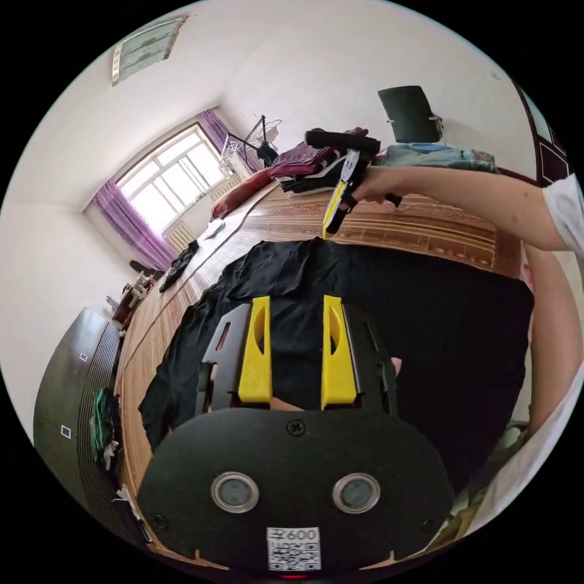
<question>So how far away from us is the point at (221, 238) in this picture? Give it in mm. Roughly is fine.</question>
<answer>About 1195 mm from the camera.</answer>
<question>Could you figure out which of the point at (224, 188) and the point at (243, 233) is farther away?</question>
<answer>the point at (224, 188)</answer>
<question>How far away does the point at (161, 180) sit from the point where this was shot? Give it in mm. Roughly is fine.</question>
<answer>Looks like 3434 mm.</answer>
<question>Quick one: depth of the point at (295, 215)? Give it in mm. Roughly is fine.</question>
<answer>It's roughly 755 mm from the lens.</answer>
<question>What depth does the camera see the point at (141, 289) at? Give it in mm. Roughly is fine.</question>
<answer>It's roughly 2205 mm from the lens.</answer>
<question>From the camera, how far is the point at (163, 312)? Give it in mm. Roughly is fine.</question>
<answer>It's roughly 961 mm from the lens.</answer>
